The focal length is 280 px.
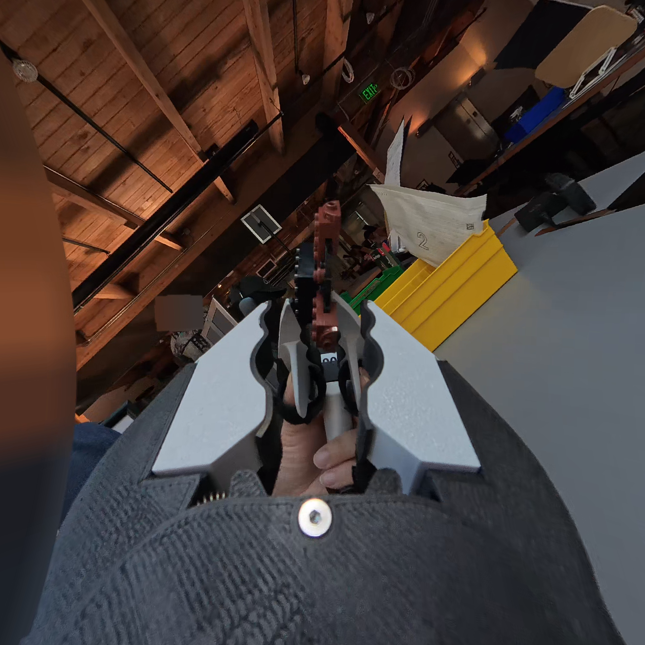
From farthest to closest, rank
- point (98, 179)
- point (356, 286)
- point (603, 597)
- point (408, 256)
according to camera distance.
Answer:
point (98, 179) → point (356, 286) → point (408, 256) → point (603, 597)

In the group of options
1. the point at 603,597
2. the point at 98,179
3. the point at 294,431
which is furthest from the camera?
the point at 98,179

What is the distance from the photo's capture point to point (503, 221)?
2.440 ft

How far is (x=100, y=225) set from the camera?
351.7 centimetres

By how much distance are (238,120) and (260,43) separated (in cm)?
109.4

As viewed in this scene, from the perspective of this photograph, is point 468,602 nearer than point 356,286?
Yes

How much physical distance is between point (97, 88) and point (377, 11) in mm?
4289

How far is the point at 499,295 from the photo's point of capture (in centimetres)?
45.3

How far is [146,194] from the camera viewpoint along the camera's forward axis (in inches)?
145.70

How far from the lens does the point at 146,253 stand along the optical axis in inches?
186.26

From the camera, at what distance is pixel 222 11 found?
2.63m

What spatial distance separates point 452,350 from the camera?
431 millimetres

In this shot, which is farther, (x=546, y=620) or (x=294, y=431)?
(x=294, y=431)

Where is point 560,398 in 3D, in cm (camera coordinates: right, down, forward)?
(20.2, 6.5, 23.5)

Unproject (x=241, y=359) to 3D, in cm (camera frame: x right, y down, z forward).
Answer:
(-2.7, 1.3, 9.3)

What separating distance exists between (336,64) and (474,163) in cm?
340.8

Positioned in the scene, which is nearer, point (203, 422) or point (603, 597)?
point (203, 422)

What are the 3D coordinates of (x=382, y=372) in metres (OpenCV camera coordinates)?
(0.019, 0.016, 0.088)

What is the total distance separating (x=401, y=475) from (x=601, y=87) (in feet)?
6.78

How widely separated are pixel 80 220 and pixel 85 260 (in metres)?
0.80

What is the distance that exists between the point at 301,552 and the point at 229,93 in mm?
4566

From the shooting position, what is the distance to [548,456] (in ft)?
0.68

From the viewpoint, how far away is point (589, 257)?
13.97 inches
